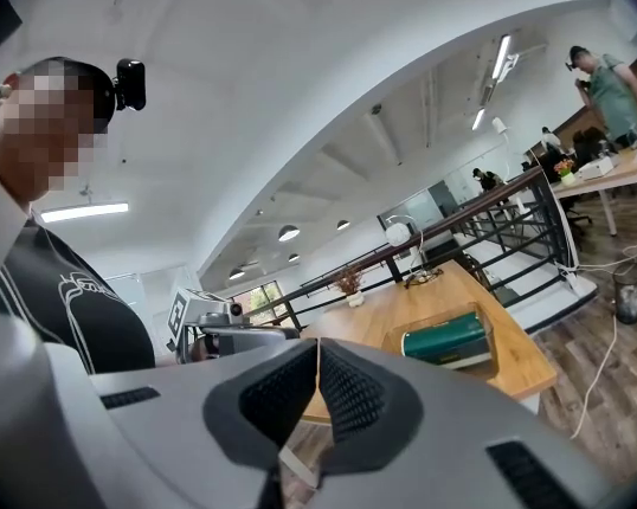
Prompt: Along the viewing direction, how far away is the tissues at pixel column 446, row 337?
Options: 0.20 m | 0.29 m | 0.15 m
Response: 0.29 m

Prompt: Between point column 301, row 131 and point column 218, row 139, what's closest to the camera?
Options: point column 218, row 139 | point column 301, row 131
Response: point column 301, row 131

Prompt: Find the distance between point column 194, row 247 and the camera.
Options: 16.02 m | 34.71 m | 3.41 m | 7.39 m
Response: 3.41 m

Prompt: Between point column 442, row 287 and point column 285, row 216, which is further from where the shot was taken?
Options: point column 442, row 287 | point column 285, row 216
Response: point column 285, row 216

Prompt: What's the z-distance of point column 244, row 266 from the camera?
Options: 6.14 m | 2.92 m
Response: 6.14 m

Prompt: point column 330, row 227 further than 7 m from cam
Options: No | Yes
Response: Yes

